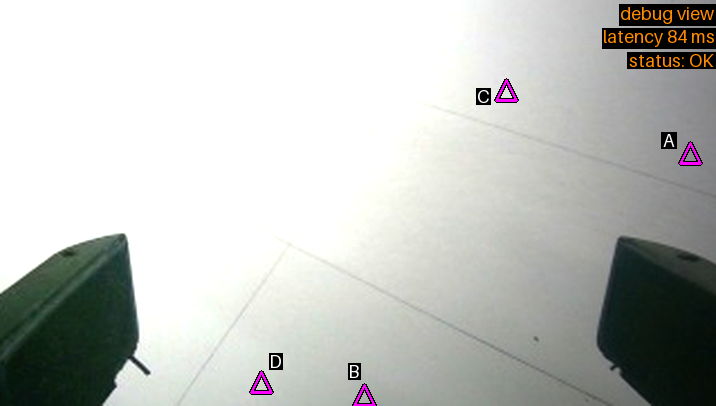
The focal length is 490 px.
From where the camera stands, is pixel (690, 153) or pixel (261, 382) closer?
pixel (261, 382)

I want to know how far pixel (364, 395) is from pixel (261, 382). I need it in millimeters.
39 mm

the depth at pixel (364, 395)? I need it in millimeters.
169 mm

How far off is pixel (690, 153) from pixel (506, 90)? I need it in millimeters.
78 mm

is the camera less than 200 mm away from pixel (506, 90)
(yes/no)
no

